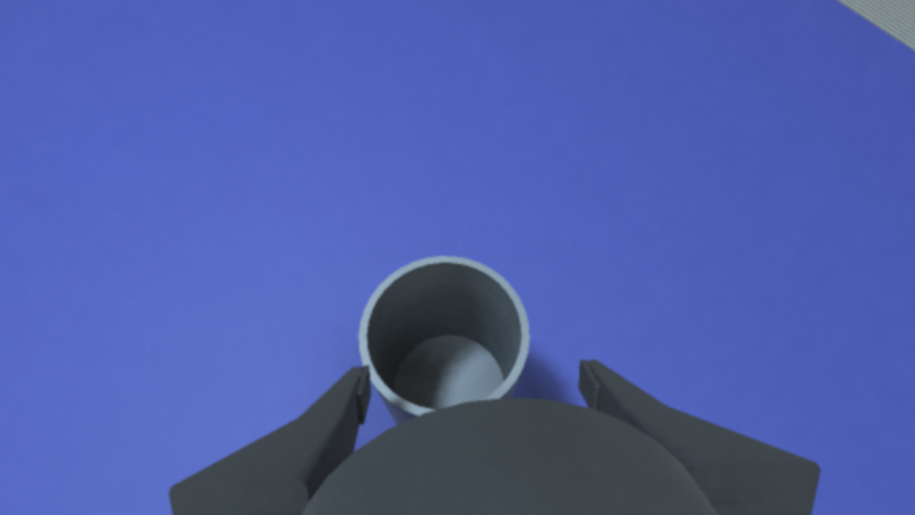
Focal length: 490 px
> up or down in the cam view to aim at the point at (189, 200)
Up
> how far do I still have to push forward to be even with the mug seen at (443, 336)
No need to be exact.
11 cm
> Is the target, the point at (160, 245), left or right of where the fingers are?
Left
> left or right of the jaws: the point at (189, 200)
Left
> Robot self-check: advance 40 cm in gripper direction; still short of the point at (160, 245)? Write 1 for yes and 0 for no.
0
